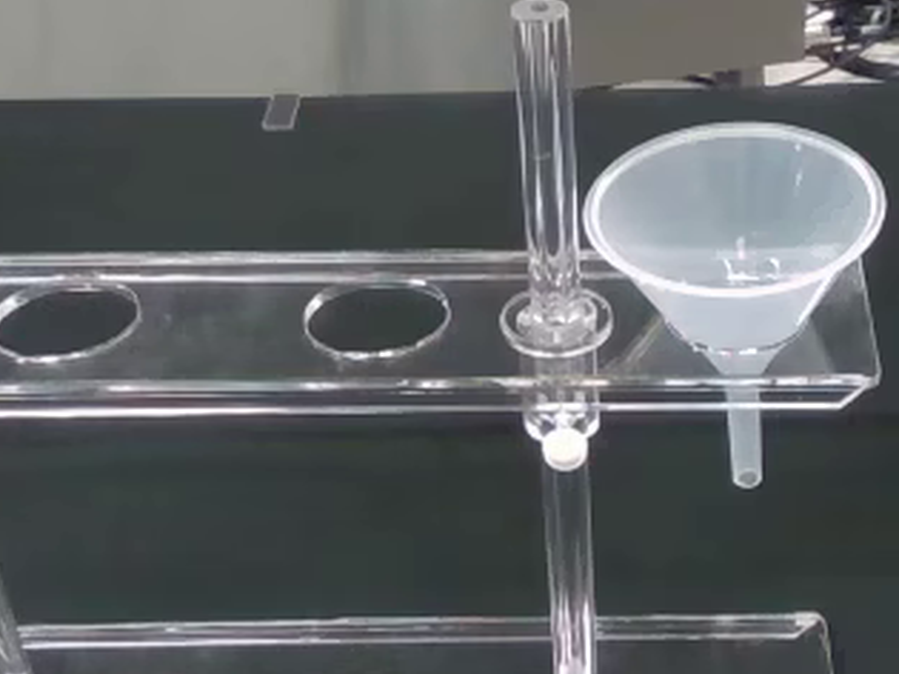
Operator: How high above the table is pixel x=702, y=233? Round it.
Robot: 20 cm
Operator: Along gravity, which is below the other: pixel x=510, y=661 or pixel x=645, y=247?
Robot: Pixel x=510, y=661
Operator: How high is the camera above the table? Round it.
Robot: 49 cm
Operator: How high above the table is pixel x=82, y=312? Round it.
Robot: 18 cm
